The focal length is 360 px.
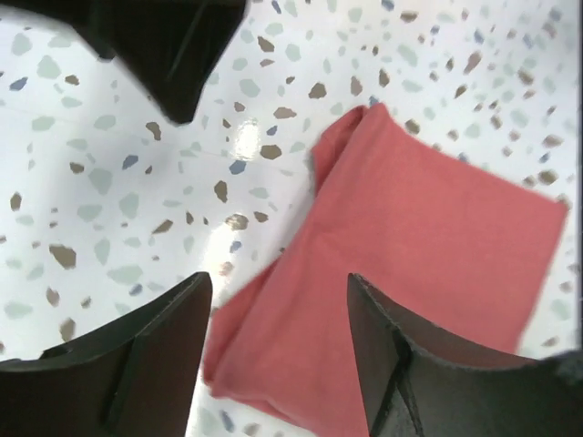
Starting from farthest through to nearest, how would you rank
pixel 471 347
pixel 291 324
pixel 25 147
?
pixel 25 147
pixel 291 324
pixel 471 347

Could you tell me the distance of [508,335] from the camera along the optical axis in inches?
10.94

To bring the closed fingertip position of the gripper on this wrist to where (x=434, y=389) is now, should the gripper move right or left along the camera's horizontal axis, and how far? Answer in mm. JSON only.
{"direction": "right", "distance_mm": 31}

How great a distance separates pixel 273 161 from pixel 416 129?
0.471 ft

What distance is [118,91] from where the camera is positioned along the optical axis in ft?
1.028

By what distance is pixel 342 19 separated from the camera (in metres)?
0.359

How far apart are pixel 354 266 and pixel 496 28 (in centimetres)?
31.6

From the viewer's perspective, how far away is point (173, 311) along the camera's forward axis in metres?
0.102

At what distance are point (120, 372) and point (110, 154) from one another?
275mm

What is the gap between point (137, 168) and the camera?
11.85 inches

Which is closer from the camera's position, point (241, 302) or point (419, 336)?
point (419, 336)

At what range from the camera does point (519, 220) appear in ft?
0.994

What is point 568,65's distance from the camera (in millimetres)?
383

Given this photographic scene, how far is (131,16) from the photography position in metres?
0.140

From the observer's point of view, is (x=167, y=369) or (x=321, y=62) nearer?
(x=167, y=369)

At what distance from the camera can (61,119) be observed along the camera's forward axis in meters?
0.301

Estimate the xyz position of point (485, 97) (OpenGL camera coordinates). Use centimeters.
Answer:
(19.4, 12.7, -36.1)

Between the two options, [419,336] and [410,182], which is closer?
[419,336]

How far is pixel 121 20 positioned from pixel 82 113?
20.4cm

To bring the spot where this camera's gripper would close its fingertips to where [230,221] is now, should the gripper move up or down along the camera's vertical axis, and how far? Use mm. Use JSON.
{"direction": "up", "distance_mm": 24}

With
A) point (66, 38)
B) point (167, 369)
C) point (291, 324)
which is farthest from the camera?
point (66, 38)

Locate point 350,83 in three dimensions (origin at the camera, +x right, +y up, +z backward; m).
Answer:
(0.051, 0.135, -0.345)

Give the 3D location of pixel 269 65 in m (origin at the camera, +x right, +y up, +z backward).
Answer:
(-0.027, 0.149, -0.338)

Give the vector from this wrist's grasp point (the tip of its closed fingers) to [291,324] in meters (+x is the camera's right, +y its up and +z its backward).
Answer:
(0.004, -0.054, -0.121)

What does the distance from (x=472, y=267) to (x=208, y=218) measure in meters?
0.224

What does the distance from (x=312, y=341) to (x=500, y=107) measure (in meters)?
0.300

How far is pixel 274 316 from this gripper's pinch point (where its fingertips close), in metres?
0.128
